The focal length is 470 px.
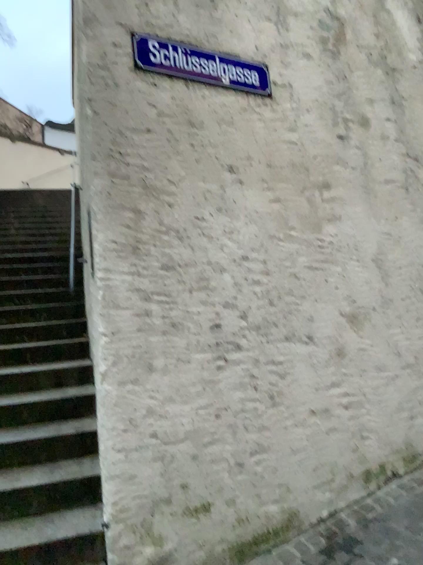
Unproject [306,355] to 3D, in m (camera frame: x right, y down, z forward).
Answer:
(0.55, 0.45, 2.69)

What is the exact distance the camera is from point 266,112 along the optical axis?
114 inches

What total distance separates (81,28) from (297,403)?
233 centimetres

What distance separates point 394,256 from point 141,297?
189 centimetres

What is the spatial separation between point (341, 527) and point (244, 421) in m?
0.80

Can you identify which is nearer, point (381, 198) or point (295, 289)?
point (295, 289)

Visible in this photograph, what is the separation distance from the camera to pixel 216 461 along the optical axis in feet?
7.50

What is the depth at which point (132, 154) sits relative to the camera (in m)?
2.35

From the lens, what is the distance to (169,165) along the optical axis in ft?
8.11

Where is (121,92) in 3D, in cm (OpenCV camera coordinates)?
(-45, -93, 237)

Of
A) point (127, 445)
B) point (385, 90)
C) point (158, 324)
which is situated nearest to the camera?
point (127, 445)

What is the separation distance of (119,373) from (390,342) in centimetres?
185

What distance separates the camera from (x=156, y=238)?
2.36m

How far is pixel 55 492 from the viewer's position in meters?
2.61

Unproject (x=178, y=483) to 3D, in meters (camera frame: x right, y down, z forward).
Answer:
(-0.15, 0.96, 2.17)

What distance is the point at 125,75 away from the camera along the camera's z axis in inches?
94.6

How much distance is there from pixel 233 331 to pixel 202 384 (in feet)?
1.08

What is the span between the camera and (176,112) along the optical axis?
2.55 m

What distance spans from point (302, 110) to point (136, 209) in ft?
4.68

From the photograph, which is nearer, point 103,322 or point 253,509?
point 103,322

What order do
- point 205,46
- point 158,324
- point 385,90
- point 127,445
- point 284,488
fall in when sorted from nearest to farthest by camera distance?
point 127,445 < point 158,324 < point 284,488 < point 205,46 < point 385,90

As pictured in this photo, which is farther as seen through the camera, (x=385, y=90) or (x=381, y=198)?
(x=385, y=90)

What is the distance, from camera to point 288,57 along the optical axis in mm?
3084
